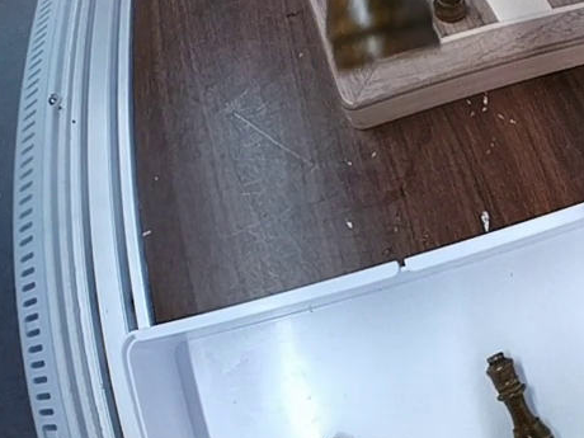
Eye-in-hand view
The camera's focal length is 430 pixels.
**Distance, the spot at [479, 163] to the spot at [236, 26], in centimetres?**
17 centimeters

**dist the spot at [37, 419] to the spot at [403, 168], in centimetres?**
29 centimeters

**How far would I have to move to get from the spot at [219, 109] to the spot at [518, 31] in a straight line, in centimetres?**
17 centimeters

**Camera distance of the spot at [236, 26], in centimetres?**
26 centimeters

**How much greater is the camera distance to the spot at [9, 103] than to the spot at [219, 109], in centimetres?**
9 centimeters

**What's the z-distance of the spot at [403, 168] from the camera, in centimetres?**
20 centimeters

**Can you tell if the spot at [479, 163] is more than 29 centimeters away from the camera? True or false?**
False

